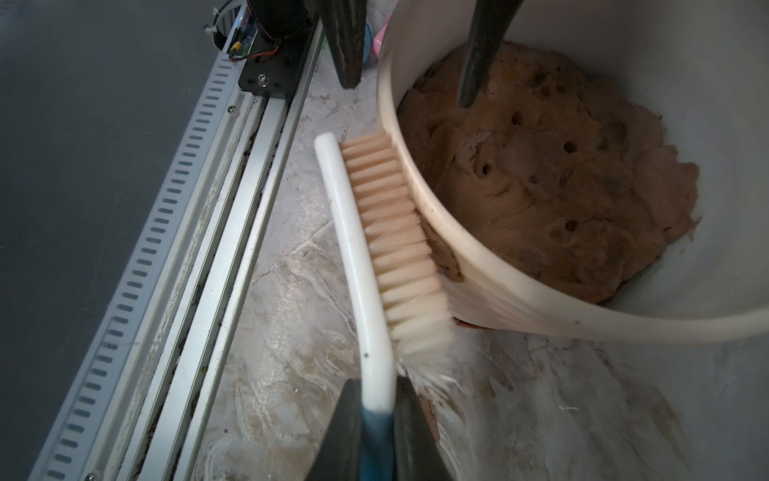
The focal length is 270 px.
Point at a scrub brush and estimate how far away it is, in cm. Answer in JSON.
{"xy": [404, 321], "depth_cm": 8.2}
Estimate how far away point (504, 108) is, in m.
0.17
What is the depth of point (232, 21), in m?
0.37
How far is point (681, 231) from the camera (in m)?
0.15
